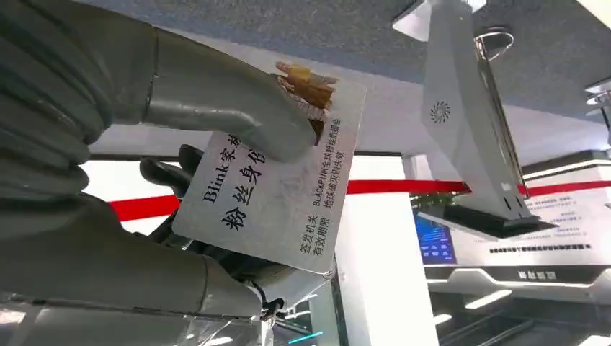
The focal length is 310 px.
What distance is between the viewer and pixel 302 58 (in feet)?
5.76

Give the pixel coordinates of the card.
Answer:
(278, 174)
